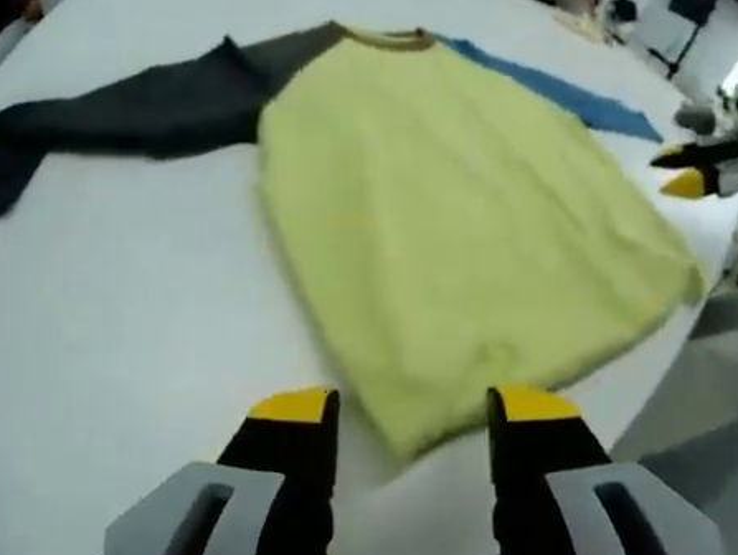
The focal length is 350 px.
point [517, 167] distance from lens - 242mm
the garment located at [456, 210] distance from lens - 202mm
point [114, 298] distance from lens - 137mm
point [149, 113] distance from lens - 193mm
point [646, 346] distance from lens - 184mm
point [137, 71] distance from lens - 226mm
